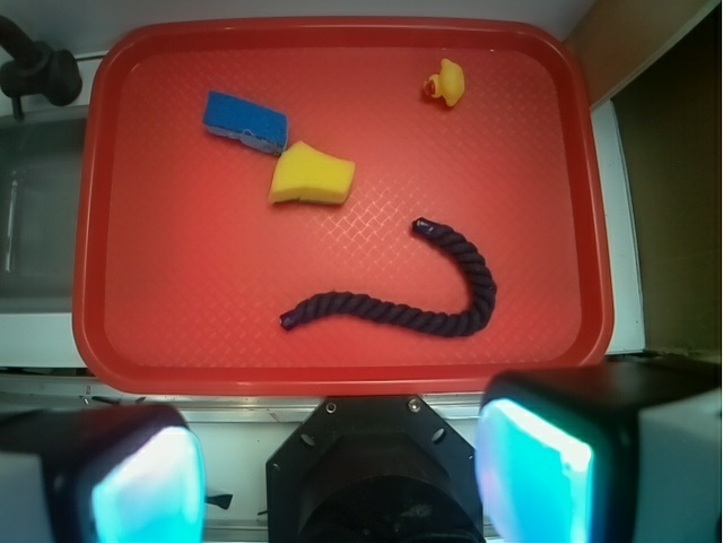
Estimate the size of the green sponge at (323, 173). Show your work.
Physical size ≈ 5.6 cm
Edge pixels: (273, 172), (353, 174)
Size in pixels = √((353 − 273)² + (174 − 172)²) = 80 px
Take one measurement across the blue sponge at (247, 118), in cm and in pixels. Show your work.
Physical size ≈ 2.9 cm
Edge pixels: (240, 140), (253, 103)
Size in pixels = √((253 − 240)² + (140 − 103)²) = 39 px
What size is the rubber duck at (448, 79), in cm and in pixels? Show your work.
Physical size ≈ 2.8 cm
Edge pixels: (438, 99), (457, 64)
Size in pixels = √((457 − 438)² + (99 − 64)²) = 40 px
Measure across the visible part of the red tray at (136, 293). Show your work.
Physical size ≈ 40.7 cm
Edge pixels: (80, 207), (601, 207)
Size in pixels = 601 − 80 = 521 px
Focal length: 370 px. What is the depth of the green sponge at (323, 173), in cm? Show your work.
Depth = focal length × physical size / size in pixels = 370 × 5.6 / 80 = 25.9 cm
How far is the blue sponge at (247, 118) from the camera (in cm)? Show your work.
Depth = focal length × physical size / size in pixels = 370 × 2.9 / 39 = 27.5 cm
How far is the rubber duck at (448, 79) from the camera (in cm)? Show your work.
Depth = focal length × physical size / size in pixels = 370 × 2.8 / 40 = 25.9 cm
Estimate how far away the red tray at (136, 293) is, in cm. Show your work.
Depth = focal length × physical size / size in pixels = 370 × 40.7 / 521 = 28.9 cm
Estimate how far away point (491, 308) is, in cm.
27.4
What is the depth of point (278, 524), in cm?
25.3
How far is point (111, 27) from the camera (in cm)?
29.2
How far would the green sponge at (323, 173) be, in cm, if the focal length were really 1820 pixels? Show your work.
Depth = focal length × physical size / size in pixels = 1820 × 5.6 / 80 = 127.4 cm
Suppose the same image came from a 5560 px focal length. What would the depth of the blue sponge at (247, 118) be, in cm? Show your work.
Depth = focal length × physical size / size in pixels = 5560 × 2.9 / 39 = 413.4 cm
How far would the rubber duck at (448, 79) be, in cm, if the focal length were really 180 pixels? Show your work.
Depth = focal length × physical size / size in pixels = 180 × 2.8 / 40 = 12.6 cm
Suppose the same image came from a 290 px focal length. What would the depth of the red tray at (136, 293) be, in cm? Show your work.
Depth = focal length × physical size / size in pixels = 290 × 40.7 / 521 = 22.7 cm
